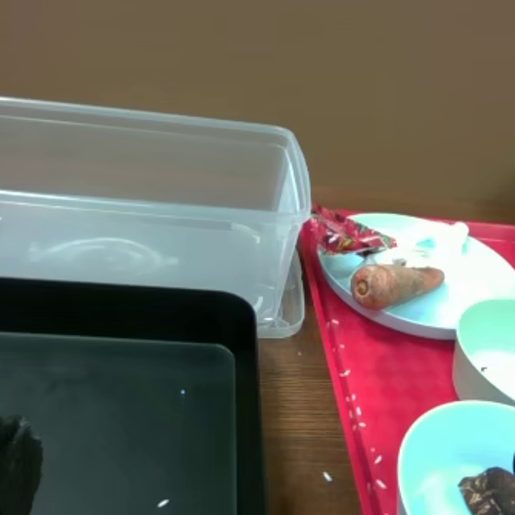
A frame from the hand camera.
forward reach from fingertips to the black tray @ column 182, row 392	17.7 centimeters
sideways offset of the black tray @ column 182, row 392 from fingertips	6.0 centimeters left
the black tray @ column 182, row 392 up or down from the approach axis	down
